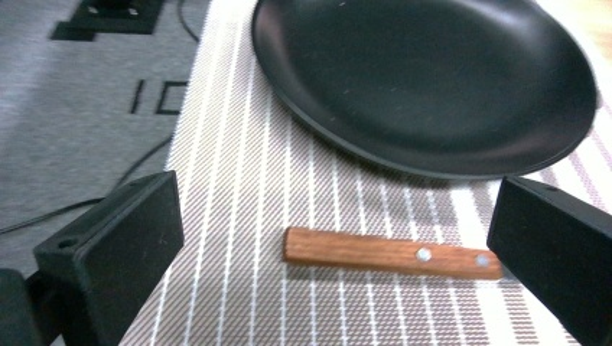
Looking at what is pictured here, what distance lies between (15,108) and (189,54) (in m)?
0.539

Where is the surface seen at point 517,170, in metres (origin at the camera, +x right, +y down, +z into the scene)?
(0.103, -0.001, 0.151)

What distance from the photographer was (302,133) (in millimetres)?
182

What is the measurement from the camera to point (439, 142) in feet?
0.586

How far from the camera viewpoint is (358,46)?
0.216 m

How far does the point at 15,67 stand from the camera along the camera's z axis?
1.012 m

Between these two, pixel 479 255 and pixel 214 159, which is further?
pixel 214 159

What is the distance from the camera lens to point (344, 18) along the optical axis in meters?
0.230

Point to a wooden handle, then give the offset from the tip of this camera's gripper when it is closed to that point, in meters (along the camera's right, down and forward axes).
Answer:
[390,254], offset (0.027, 0.028, 0.023)

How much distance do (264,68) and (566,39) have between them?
0.203m

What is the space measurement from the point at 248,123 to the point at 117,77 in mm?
1060

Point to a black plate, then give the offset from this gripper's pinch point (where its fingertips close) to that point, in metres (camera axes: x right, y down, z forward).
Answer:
(425, 80), offset (0.068, -0.069, 0.091)

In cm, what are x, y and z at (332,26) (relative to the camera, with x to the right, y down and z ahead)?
(1.9, -10.5, 22.4)

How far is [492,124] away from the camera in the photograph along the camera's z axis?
0.188 meters

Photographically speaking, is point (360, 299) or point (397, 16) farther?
point (397, 16)

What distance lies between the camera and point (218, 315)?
12.9 centimetres

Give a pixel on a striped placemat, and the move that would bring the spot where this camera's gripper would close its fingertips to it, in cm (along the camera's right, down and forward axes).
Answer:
(246, 216), offset (-3.9, 1.4, 3.9)

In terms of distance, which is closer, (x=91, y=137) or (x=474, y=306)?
(x=474, y=306)

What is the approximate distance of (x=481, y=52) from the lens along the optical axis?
22.3 cm

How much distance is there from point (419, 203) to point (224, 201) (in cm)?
10.0
